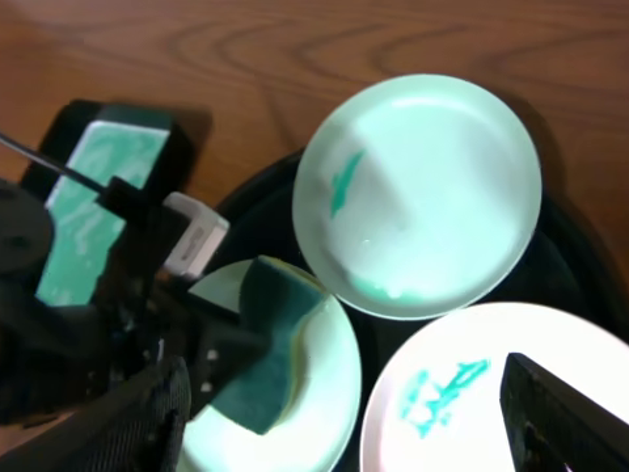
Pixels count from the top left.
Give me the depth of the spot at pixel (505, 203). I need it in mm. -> 285 millimetres
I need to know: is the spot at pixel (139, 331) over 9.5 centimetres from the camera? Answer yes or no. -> yes
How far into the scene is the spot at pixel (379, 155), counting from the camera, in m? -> 0.336 metres
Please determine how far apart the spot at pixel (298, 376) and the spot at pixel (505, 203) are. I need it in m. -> 0.197 metres
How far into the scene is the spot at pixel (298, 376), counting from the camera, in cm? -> 32.5 centimetres
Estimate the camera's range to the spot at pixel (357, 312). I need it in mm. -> 328 millimetres
